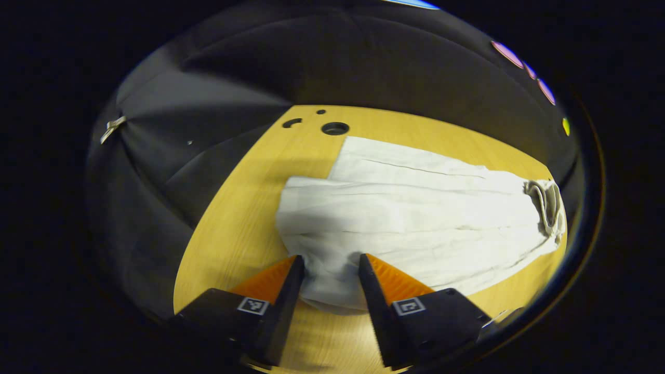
More than 40 cm between the camera and pixel [320, 77]? Reply YES or NO.
Answer:
NO
Measured from the camera, is the smooth yellow wooden table at [239, 228] farther than pixel [361, 171]? Reply YES or NO.
Answer:
NO
Does pixel [352, 232] sit beyond the 36 cm mark from the camera? Reply YES or NO.
Answer:
NO
What's the range from the camera to pixel [313, 276]? A rough figure will do.
Answer:
12 cm
depth of pixel [393, 71]
A rough figure will do.
Answer:
22 cm
How far does pixel [268, 144] lie from the point of view of this shot? A rough figure will do.
Answer:
26 cm
Please report the distance between the lens and pixel [260, 146]. A rough figure will do.
Answer:
26 cm
